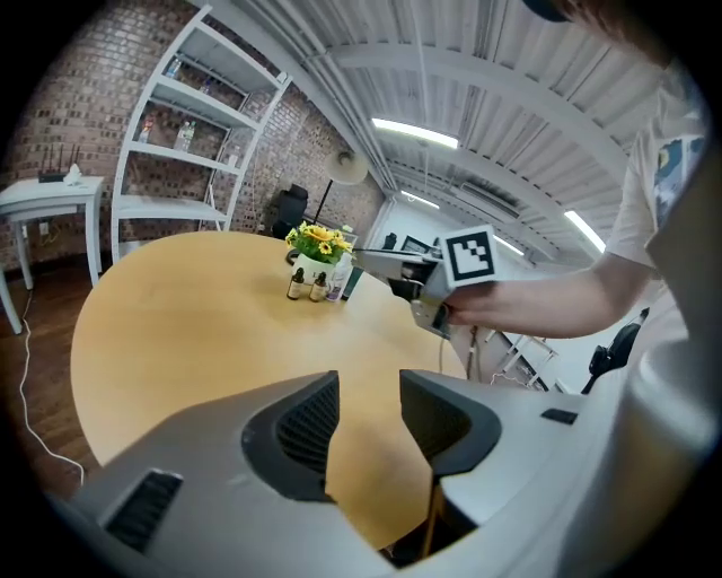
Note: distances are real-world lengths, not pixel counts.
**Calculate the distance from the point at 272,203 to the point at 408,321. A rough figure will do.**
Straight line: 2625 millimetres.

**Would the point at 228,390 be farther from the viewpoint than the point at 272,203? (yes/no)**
No

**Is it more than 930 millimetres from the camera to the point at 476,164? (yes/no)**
Yes

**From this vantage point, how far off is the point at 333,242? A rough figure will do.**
Roughly 472 millimetres.

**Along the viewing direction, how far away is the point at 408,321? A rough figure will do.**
594 millimetres from the camera.

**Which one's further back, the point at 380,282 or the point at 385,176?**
The point at 385,176, it's more distant.

